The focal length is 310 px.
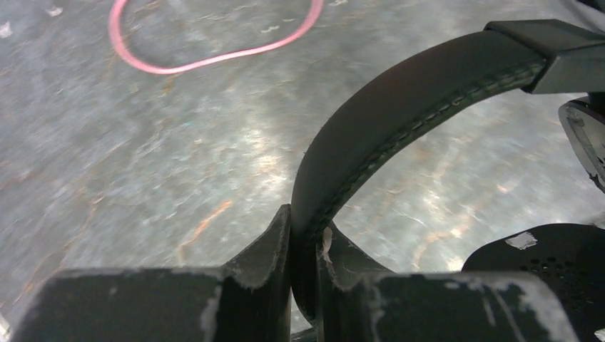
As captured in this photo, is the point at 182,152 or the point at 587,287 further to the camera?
the point at 182,152

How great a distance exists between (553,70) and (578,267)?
143 millimetres

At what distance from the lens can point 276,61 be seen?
10.54 inches

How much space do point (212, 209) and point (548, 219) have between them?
33.6 centimetres

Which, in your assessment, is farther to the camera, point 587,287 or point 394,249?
point 394,249

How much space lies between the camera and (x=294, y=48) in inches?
10.45

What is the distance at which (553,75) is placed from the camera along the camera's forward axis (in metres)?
0.07

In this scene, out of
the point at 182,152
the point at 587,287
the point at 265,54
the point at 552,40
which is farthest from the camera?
the point at 182,152

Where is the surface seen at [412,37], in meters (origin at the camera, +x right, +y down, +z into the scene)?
(0.091, -0.116, 0.264)

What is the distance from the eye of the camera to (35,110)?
276 millimetres

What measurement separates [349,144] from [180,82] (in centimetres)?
23.3

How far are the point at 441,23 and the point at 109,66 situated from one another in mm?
290

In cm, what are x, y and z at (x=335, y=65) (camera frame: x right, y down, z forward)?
(2.5, -9.3, 26.9)

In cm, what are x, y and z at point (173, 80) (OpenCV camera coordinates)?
(-11.8, -8.1, 27.1)

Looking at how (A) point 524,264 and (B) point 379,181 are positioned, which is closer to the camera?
(A) point 524,264

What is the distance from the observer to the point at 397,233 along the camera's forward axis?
0.31 metres

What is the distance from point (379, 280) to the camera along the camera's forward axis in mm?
34

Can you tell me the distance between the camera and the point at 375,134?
82mm

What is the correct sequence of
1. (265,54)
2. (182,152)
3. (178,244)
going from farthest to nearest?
1. (178,244)
2. (182,152)
3. (265,54)

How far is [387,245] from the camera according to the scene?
1.025 ft

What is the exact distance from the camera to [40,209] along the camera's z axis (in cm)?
30.0

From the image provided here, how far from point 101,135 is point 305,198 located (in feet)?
0.88

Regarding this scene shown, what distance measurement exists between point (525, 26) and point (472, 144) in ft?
0.74
